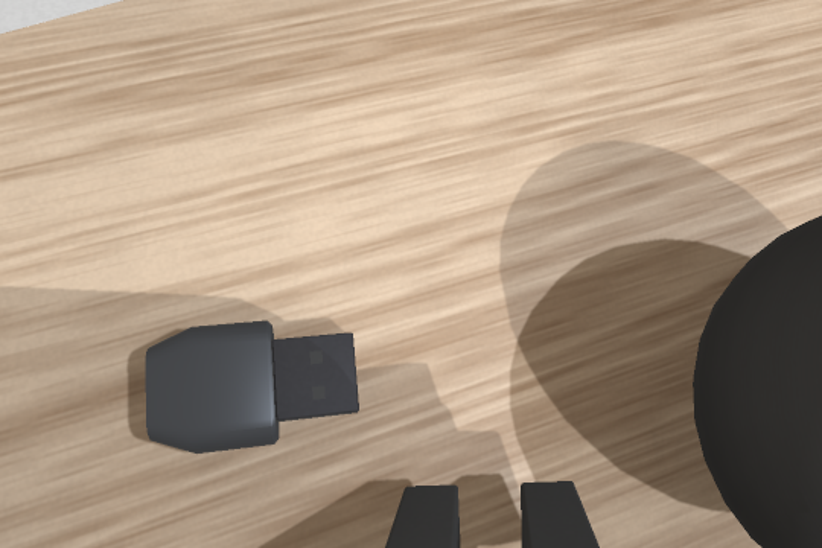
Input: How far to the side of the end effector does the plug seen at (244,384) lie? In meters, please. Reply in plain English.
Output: The off-center distance of the plug seen at (244,384) from the gripper centerline is 0.035m to the left.
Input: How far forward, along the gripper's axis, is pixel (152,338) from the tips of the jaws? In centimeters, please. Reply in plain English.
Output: Counting only the direction the gripper points, pixel (152,338) is ahead of the jaw tips by 1.2cm.
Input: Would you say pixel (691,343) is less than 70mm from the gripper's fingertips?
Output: yes
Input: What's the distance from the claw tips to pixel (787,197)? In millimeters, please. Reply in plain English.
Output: From the end effector fingertips to pixel (787,197) it is 84mm.
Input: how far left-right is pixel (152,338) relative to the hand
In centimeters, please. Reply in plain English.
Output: Relative to the jaws, the side-to-side position of pixel (152,338) is 5.1cm to the left.
